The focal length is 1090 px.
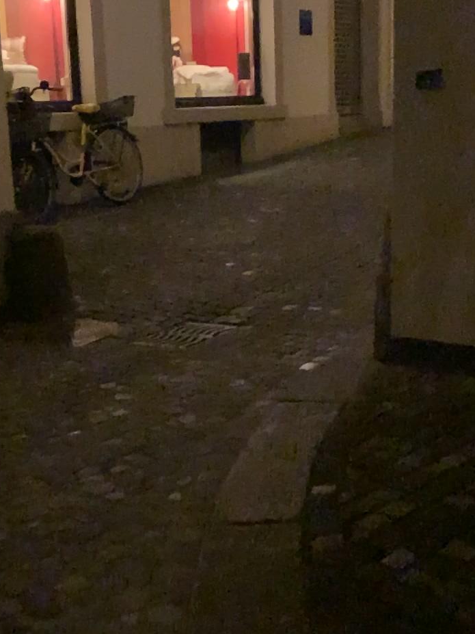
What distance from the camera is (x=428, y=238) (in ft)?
14.7

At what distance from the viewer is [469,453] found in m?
3.51

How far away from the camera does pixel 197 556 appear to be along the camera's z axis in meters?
3.02

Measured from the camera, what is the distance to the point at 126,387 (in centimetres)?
478

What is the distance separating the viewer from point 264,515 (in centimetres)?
317

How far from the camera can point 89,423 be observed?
170 inches
